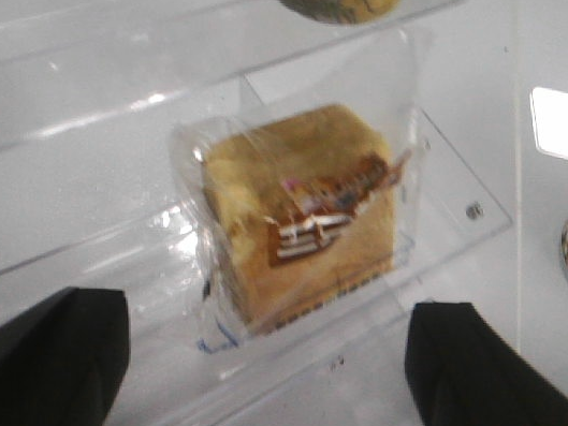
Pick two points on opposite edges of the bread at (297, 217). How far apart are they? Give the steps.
Actual span ≈ 6.4 cm
Edges: (227, 241), (390, 187)
Span in the image = √((390 - 227)² + (241 - 187)²) = 172 px
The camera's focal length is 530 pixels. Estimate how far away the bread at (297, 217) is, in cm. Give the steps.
Distance = focal length × actual span / span in the image = 530 × 6.4 / 172 = 19.7 cm
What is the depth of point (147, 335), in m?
0.326
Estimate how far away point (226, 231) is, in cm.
18.8
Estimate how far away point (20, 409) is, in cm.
7.3
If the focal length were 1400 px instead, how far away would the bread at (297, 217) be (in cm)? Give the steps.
Distance = focal length × actual span / span in the image = 1400 × 6.4 / 172 = 52.1 cm
